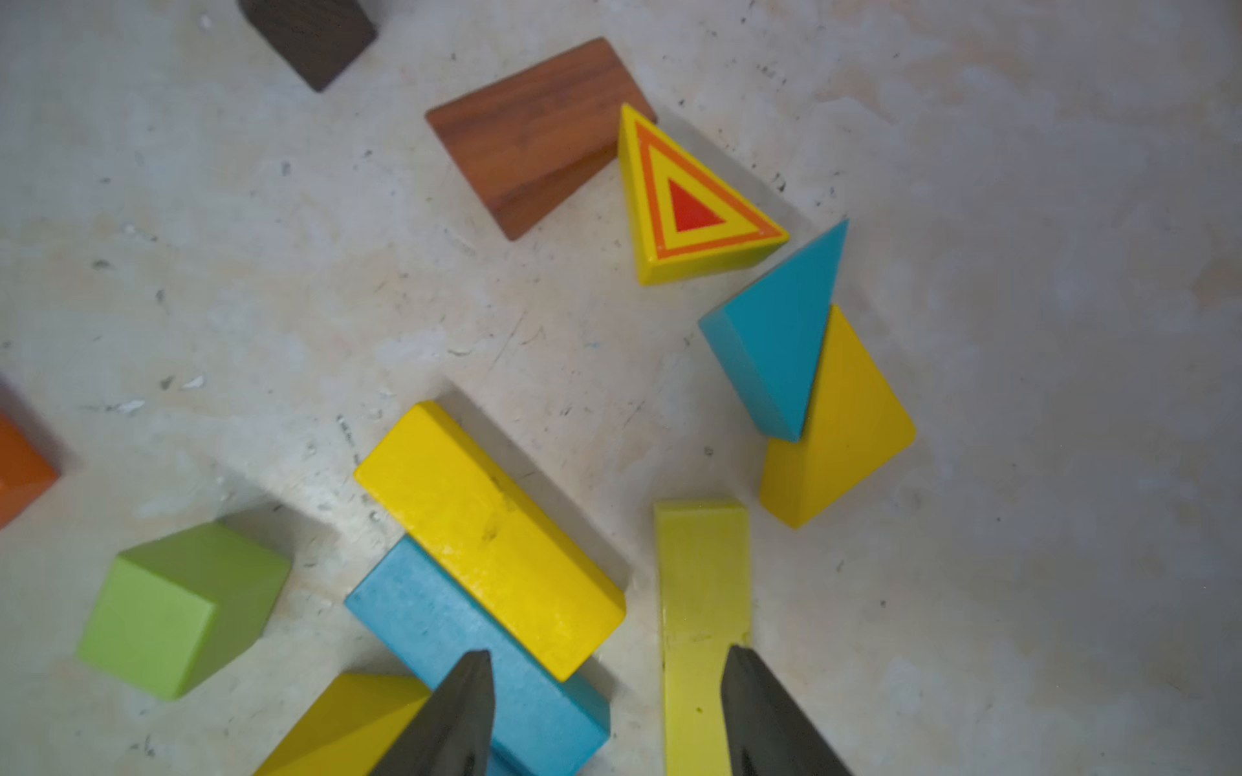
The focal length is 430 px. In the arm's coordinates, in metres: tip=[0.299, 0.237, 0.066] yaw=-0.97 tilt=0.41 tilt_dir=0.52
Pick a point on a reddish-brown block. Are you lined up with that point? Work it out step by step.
Reddish-brown block: at (528, 133)
Going straight down, the gripper lands at: (610, 565)
Offset right in the picture ≈ -0.024 m
Offset up in the picture ≈ 0.121 m
Picture right, in the arm's axes = (cos(yaw), sin(yaw)) = (cos(-0.97), sin(-0.97)) = (0.565, -0.825)
Picture up, in the arm's axes = (-sin(yaw), cos(yaw)) = (0.825, 0.565)
Move = offset right × picture right + offset up × picture up = -0.024 × (0.565, -0.825) + 0.121 × (0.825, 0.565) = (0.086, 0.088) m
New position = tip + move = (0.299, 0.237) + (0.086, 0.088) = (0.385, 0.325) m
Distance to move = √(0.086² + 0.088²) = 0.123 m
Lined up (within 0.02 m)? 0.123 ≥ 0.02, so no
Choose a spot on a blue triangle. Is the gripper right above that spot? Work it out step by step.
Blue triangle: at (765, 330)
Going straight down, the gripper lands at: (610, 565)
Offset right in the picture ≈ 0.041 m
Offset up in the picture ≈ 0.070 m
Picture right, in the arm's axes = (cos(yaw), sin(yaw)) = (cos(-0.97), sin(-0.97)) = (0.565, -0.825)
Picture up, in the arm's axes = (-sin(yaw), cos(yaw)) = (0.825, 0.565)
Move = offset right × picture right + offset up × picture up = 0.041 × (0.565, -0.825) + 0.070 × (0.825, 0.565) = (0.081, 0.006) m
New position = tip + move = (0.299, 0.237) + (0.081, 0.006) = (0.380, 0.243) m
Distance to move = √(0.081² + 0.006²) = 0.081 m
Lined up (within 0.02 m)? 0.081 ≥ 0.02, so no
